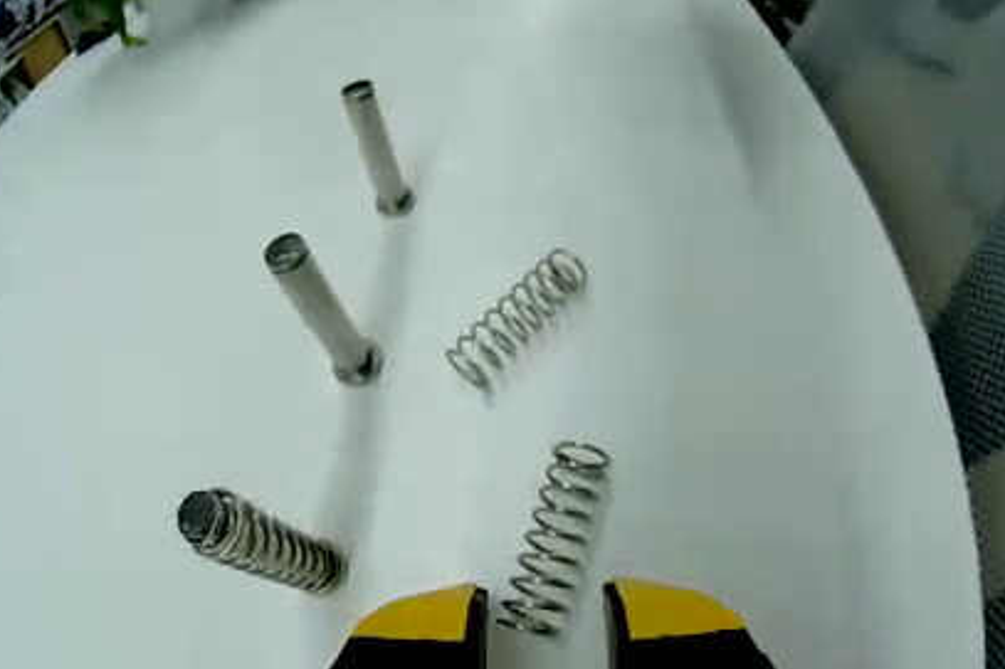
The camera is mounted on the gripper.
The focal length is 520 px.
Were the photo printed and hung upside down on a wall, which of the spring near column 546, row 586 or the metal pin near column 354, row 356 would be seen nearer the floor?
the metal pin
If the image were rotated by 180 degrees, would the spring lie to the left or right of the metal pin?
left
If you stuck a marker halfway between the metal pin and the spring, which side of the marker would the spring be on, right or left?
right
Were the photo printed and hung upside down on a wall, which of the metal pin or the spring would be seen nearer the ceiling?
the spring
